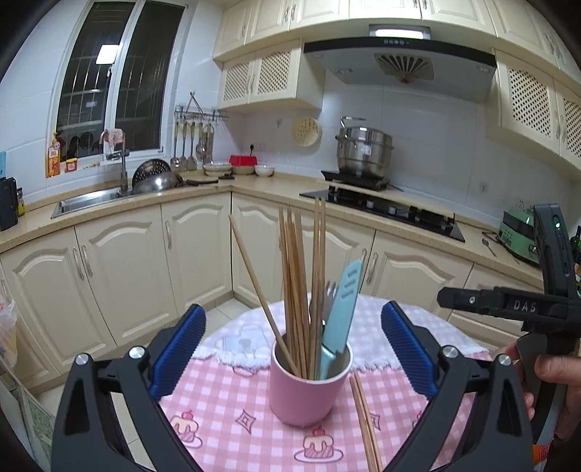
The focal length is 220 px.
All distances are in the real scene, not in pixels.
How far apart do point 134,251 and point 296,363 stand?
0.944 metres

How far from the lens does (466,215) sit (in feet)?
3.302

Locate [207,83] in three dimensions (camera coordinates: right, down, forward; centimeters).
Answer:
(-65.6, -123.3, 131.0)

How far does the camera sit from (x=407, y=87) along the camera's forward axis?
0.973 meters

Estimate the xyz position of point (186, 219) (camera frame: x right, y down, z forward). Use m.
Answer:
(-0.531, -0.117, 1.021)

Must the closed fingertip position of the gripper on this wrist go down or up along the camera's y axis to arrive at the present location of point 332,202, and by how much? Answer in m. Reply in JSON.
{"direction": "up", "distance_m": 0.213}

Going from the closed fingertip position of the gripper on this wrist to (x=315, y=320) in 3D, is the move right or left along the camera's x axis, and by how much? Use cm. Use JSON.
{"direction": "right", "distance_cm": 2.3}

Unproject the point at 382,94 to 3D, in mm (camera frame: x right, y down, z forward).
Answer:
(556, -917, 1077)

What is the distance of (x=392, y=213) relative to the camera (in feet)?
2.764

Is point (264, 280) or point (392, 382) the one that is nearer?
point (392, 382)

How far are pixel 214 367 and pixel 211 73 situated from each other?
1892 millimetres

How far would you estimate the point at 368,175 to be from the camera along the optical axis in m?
0.997

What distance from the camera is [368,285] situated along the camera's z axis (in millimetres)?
880

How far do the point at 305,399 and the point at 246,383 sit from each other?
11.7cm

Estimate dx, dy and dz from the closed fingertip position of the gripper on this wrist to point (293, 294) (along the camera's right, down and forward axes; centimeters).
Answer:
(0.1, 1.9, 9.7)

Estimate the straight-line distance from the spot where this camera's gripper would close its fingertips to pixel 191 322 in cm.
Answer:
6.0

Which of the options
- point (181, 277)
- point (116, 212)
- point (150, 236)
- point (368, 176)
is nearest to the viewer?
point (116, 212)

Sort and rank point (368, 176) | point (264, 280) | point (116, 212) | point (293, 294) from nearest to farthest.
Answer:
point (293, 294) < point (116, 212) < point (368, 176) < point (264, 280)

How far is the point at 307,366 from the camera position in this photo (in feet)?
0.702

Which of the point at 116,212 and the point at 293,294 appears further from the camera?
the point at 116,212

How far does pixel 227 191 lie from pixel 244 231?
0.245m

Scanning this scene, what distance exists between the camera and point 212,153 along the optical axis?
5.278ft

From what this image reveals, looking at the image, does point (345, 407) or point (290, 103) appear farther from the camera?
point (290, 103)

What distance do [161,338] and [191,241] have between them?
1.122 meters

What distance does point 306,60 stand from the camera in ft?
3.380

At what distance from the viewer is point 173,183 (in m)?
1.013

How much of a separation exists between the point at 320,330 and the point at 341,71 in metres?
1.368
